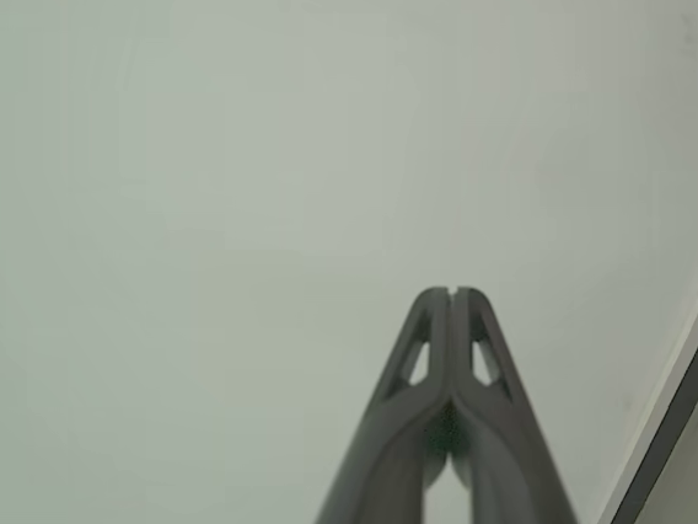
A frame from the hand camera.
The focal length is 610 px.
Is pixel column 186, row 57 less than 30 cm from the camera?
Nope.
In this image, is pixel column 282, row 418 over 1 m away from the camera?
Nope.
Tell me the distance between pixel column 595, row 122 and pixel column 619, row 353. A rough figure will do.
approx 32 cm
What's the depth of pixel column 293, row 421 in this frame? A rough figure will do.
It's about 85 cm away.
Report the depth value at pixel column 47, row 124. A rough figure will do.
I'd estimate 67 cm.
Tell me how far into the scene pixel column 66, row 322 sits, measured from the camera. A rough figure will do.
Its depth is about 79 cm.
